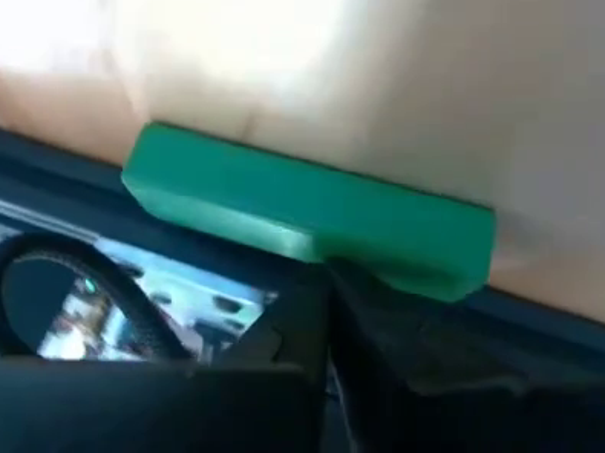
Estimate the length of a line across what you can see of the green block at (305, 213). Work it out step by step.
Actual size: about 7.0 cm
Endpoints: (126, 167), (489, 260)
Size in pixels = sqrt((489 - 126)^2 + (260 - 167)^2) = 375 px
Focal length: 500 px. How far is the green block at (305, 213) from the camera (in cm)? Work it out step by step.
Depth = focal length * actual size / size in pixels = 500 * 7.0 / 375 = 9.3 cm
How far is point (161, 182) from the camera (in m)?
0.10
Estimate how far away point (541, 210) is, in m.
0.08
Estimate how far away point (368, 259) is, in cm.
9.6
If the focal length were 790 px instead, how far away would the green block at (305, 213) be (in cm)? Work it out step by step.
Depth = focal length * actual size / size in pixels = 790 * 7.0 / 375 = 14.7 cm
